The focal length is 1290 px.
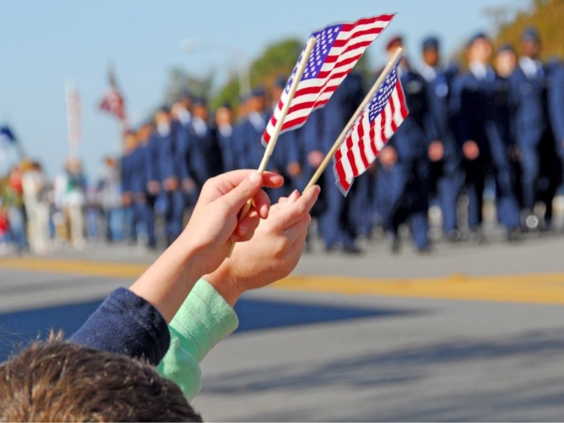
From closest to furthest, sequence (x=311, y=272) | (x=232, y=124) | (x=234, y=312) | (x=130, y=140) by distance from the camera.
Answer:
(x=234, y=312), (x=311, y=272), (x=232, y=124), (x=130, y=140)

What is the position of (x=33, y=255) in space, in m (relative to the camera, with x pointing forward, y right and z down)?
(25.08, -4.82, 0.85)

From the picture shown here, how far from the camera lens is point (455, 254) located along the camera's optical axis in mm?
13641

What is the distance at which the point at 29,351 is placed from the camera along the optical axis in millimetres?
1509

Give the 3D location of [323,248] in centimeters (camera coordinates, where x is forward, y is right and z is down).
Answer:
(1755, 56, 50)

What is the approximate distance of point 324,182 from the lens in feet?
54.7

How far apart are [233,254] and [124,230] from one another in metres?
29.0

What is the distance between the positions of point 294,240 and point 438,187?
13.1 metres

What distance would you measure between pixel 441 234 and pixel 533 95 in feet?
16.5

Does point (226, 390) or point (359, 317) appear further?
point (359, 317)

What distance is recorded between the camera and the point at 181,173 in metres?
20.7

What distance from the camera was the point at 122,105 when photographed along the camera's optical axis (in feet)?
114

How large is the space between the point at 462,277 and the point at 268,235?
8499 mm

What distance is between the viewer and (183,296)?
2129mm

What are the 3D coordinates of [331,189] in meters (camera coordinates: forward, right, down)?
(16.42, 0.63, -0.28)

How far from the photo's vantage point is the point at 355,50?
2527 mm

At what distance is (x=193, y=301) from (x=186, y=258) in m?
0.33

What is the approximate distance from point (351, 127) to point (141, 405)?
1345 millimetres

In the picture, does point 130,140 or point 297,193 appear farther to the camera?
point 130,140

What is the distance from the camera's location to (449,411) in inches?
221

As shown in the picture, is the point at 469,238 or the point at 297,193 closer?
the point at 297,193

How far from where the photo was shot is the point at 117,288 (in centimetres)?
210

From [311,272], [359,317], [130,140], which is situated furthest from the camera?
[130,140]
